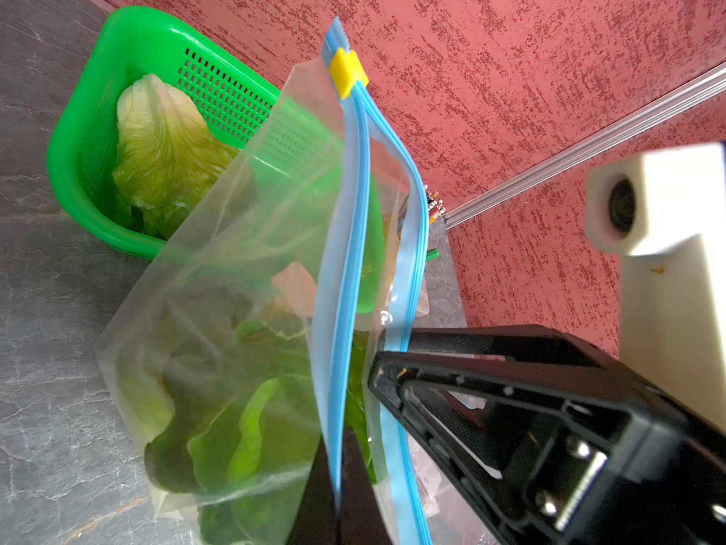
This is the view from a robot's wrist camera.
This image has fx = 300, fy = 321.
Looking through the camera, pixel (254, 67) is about 0.492 meters away.
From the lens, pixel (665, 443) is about 0.093 meters away.
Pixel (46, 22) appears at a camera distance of 0.307 meters.
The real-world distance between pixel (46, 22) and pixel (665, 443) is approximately 0.572 meters.
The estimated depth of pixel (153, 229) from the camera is 0.267 meters.
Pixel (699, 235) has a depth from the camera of 0.104 meters.
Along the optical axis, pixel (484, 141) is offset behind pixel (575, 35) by 0.187 meters.
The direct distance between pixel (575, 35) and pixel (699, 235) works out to 0.598 meters.
